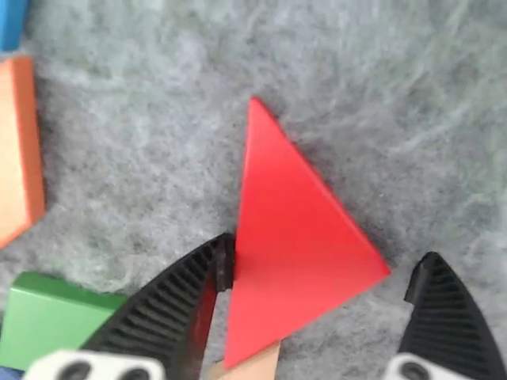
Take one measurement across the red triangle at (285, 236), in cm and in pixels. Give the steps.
Actual span: about 4.1 cm
Edge pixels: (236, 232), (372, 245)
Span in the image = sqrt((372 - 236)^2 + (245 - 232)^2) = 137 px
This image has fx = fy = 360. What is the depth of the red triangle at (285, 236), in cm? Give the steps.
Distance from the camera = focal length * actual span / span in the image = 360 * 4.1 / 137 = 10.8 cm
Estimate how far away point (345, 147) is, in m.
0.107
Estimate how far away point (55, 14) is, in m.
0.094
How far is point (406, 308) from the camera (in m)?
0.128
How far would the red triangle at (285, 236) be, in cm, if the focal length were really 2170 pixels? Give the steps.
Distance from the camera = focal length * actual span / span in the image = 2170 * 4.1 / 137 = 64.9 cm
